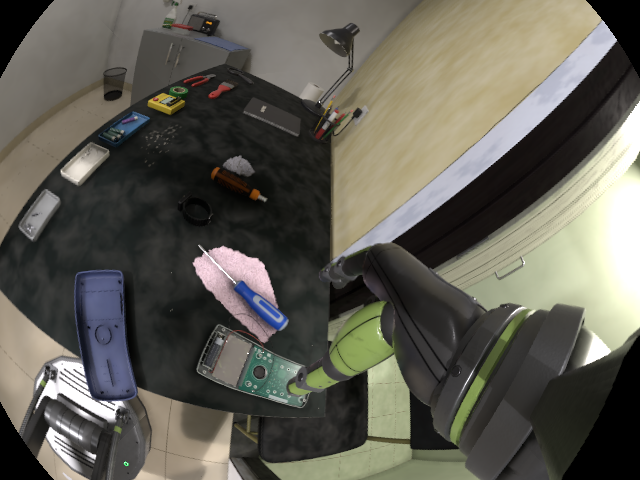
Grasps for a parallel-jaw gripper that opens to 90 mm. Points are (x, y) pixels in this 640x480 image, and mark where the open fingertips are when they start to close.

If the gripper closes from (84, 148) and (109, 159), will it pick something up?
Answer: Yes

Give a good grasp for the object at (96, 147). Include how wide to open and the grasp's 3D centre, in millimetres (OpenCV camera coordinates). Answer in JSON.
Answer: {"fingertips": [[55, 177], [76, 171]], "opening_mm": 54, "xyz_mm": [-481, -124, 185]}

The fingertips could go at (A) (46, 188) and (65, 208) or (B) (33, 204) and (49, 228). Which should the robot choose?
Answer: B

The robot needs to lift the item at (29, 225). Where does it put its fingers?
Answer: [[32, 204], [50, 228]]

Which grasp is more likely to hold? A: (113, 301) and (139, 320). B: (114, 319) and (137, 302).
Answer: B

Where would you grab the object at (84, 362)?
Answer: [[68, 330], [97, 347]]

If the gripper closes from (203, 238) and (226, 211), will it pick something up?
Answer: No

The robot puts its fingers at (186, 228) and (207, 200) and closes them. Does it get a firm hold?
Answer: Yes

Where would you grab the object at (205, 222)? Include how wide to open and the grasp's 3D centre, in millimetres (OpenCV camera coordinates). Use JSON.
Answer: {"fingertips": [[175, 201], [213, 228]], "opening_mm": 88, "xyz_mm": [-220, -44, 329]}

